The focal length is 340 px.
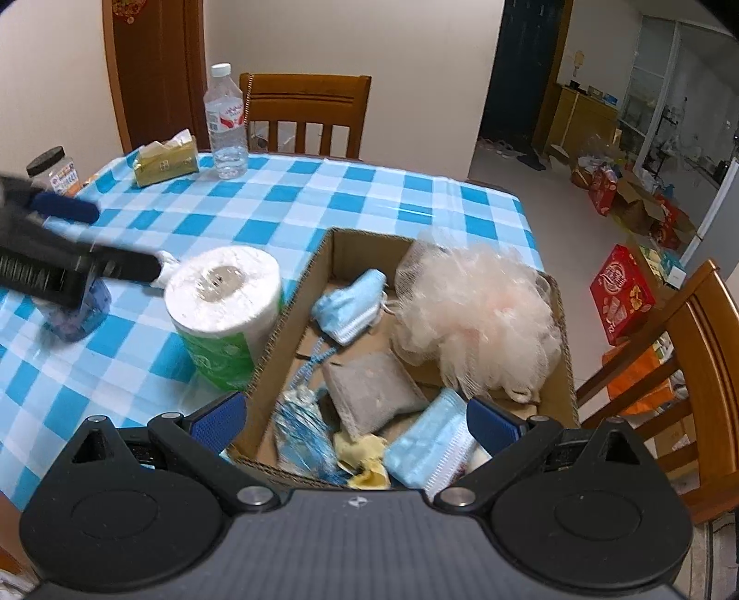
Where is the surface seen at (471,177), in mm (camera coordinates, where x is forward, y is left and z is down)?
(2345, -853, -1057)

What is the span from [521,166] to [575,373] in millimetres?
2266

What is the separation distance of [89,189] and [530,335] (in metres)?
0.810

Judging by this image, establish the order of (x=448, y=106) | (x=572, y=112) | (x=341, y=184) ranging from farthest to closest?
(x=572, y=112) → (x=448, y=106) → (x=341, y=184)

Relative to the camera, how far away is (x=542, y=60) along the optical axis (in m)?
2.482

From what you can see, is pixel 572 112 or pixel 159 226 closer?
pixel 159 226

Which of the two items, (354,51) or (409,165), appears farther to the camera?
(409,165)

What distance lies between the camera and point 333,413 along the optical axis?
0.277 metres

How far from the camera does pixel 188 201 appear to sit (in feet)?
1.722

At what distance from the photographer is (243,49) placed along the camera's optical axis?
1.566 meters

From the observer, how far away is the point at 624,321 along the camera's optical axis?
1.283 metres

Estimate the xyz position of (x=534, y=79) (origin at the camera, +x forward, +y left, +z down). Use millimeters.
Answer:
(2677, -1887, -2562)

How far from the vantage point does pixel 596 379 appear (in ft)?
1.979

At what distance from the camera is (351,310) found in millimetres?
325

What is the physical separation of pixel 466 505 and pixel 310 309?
0.295 metres

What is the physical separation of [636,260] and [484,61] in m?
1.364

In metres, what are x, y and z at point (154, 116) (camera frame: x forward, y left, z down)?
(1.728, 1.389, -1.364)

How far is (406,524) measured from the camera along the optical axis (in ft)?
0.163

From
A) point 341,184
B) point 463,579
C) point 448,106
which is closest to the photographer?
point 463,579

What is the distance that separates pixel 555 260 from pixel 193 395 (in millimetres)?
2025

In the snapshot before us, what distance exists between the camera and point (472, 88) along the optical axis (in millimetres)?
1598

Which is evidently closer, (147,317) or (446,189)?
(147,317)

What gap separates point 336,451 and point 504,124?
400.4 cm
